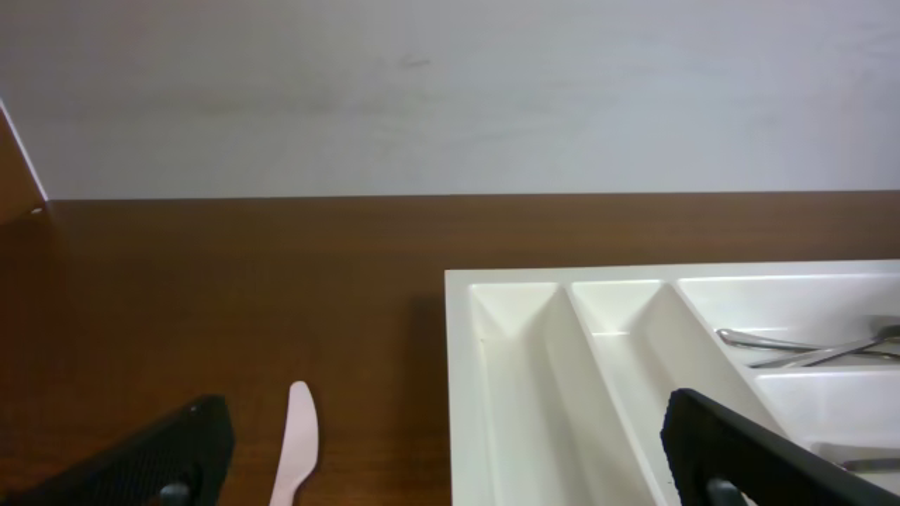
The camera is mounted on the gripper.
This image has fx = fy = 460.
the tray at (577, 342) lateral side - right
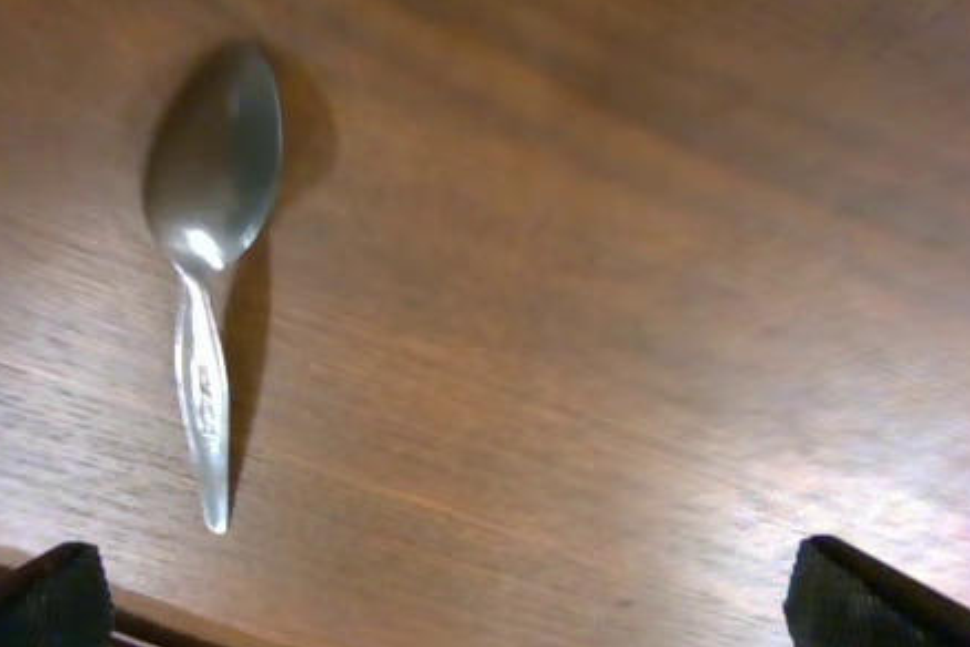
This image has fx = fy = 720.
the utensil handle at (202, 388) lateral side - left
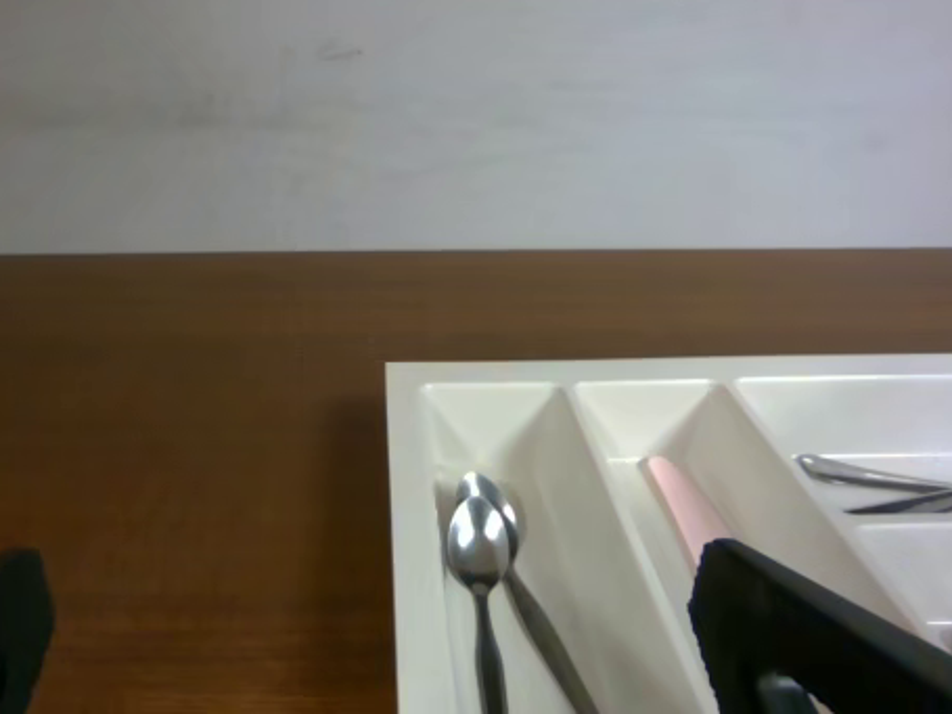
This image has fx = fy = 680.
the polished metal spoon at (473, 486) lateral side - right
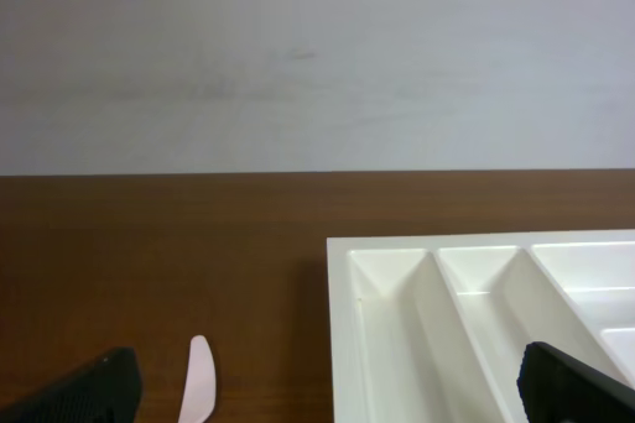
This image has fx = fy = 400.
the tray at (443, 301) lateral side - right
